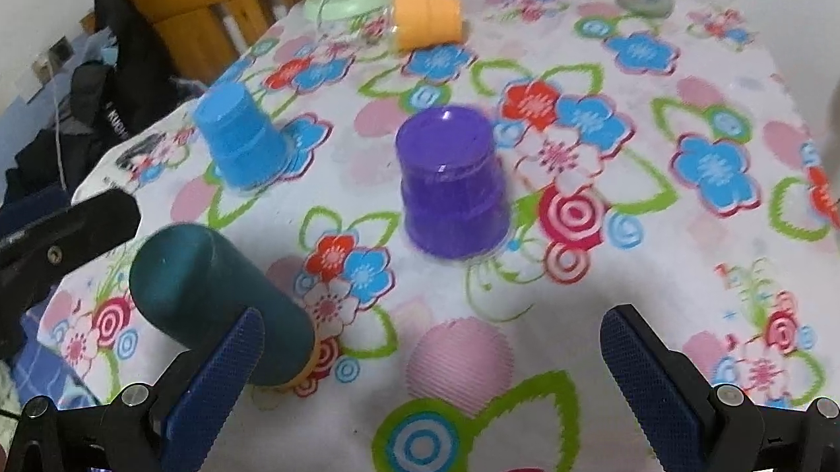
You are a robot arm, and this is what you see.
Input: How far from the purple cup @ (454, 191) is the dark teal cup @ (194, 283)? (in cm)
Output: 13.4
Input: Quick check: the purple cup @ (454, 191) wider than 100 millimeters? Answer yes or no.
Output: No
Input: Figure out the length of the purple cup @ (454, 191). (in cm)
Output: 9.2
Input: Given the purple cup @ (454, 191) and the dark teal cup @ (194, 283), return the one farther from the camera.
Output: purple cup
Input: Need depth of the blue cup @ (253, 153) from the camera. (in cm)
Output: 31.2
